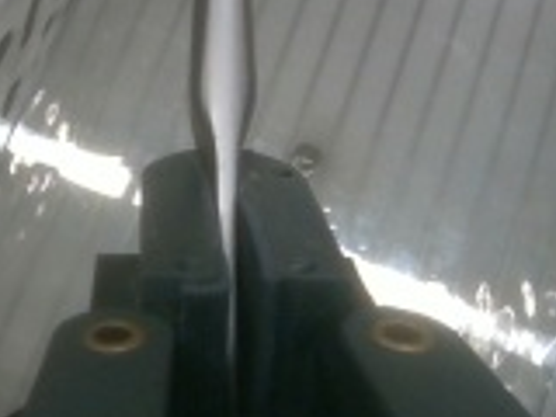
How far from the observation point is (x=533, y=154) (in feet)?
0.702

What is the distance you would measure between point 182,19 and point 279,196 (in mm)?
126

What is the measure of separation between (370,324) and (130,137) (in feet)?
0.443

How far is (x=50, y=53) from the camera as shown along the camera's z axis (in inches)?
7.73

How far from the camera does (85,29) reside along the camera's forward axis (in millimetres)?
200

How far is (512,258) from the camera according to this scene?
20.8cm

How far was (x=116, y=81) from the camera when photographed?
19.9cm

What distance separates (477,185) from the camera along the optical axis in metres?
0.210

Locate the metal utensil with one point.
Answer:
[220, 5]

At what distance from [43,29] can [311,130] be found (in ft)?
0.246

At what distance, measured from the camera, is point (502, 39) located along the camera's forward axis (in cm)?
21.8

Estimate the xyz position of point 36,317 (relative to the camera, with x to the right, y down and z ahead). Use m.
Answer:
(-0.061, 0.028, 0.186)

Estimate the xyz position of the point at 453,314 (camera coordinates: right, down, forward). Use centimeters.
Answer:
(4.3, 2.6, 20.3)

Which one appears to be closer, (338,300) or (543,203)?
(338,300)

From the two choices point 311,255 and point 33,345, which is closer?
point 311,255

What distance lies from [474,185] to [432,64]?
0.114 ft

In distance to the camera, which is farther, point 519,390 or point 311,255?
point 519,390

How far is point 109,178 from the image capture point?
0.194 metres
